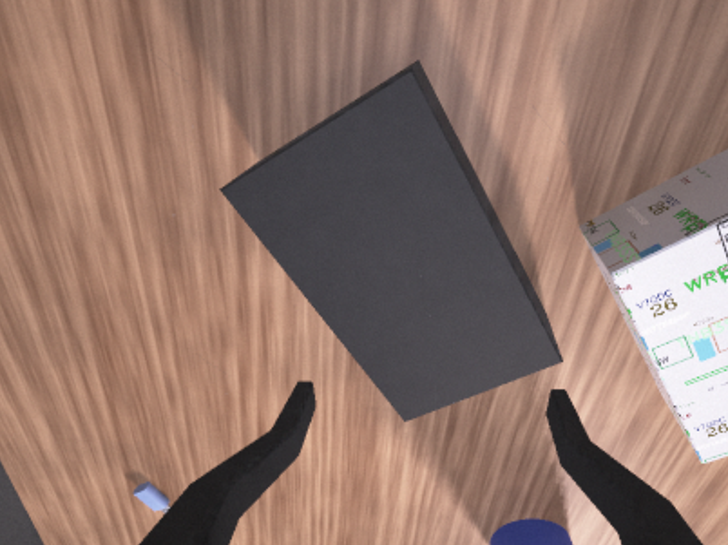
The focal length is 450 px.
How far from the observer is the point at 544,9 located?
161 millimetres

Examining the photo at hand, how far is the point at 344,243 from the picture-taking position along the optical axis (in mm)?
172

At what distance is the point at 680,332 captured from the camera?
158mm

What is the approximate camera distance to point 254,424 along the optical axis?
0.932ft

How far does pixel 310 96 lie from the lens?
0.622 ft

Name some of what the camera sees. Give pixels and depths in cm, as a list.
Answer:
- plug (153,497): 32.2 cm
- box (399,248): 16.9 cm

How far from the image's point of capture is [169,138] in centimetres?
20.8

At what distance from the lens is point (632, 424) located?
24.0 centimetres

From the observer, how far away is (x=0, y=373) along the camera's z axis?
293 millimetres

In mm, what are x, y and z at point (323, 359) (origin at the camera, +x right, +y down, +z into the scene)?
(-20, 49, 252)

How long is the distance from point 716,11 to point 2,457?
460 mm

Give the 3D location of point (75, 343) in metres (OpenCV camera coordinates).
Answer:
(-0.156, 0.041, 0.273)

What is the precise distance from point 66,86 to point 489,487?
1.001 ft
